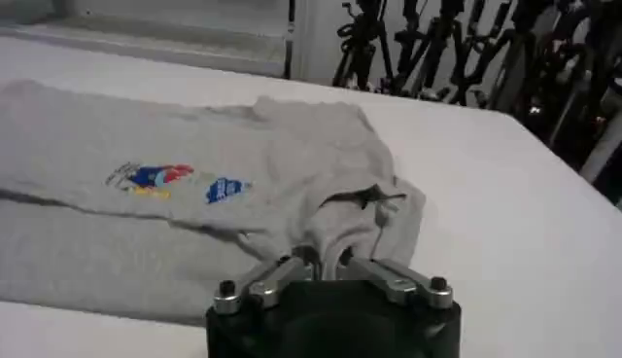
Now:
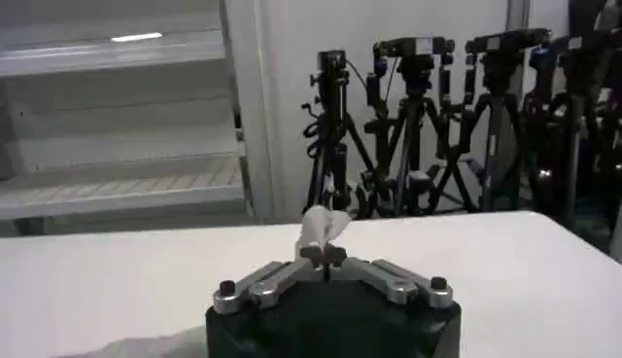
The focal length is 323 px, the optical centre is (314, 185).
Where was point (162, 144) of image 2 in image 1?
[206, 15]
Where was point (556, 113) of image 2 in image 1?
[568, 62]
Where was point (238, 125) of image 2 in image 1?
[292, 5]
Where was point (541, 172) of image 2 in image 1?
[533, 109]
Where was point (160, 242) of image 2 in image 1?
[232, 77]
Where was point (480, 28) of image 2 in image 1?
out of view
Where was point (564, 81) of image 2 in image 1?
[585, 32]
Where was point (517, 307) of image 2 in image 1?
[468, 146]
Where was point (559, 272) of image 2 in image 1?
[502, 140]
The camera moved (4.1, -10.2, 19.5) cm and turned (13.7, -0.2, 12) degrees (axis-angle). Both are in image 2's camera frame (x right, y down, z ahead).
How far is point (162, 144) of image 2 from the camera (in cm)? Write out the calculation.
Same point in image 1: (206, 15)
Lens distortion: small
Without the rotation = (206, 15) rotated by (-13.7, 0.2, -12) degrees = (193, 127)
Parallax in x = 193 - 162 = 31 px
Pixels from centre = 193 - 314 = -121 px
Depth = (focal length · move right - pixels from centre · move ahead) / parallax = (323 · 4.1 - (-121) · 19.5) / 31 = (1324.3 - (-2359.5)) / 31 = 3683.8 / 31 = 118.8 cm
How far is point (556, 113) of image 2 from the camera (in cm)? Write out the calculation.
Same point in image 1: (568, 62)
Lens distortion: small
Without the rotation = (568, 62) rotated by (-13.7, 0.2, -12) degrees = (529, 98)
Parallax in x = 529 - 556 = -27 px
Pixels from centre = 529 - 314 = 215 px
Depth = (focal length · move right - pixels from centre · move ahead) / parallax = (323 · 4.1 - 215 · 19.5) / (-27) = (1324.3 - 4192.5) / (-27) = -2868.2 / (-27) = 106.2 cm
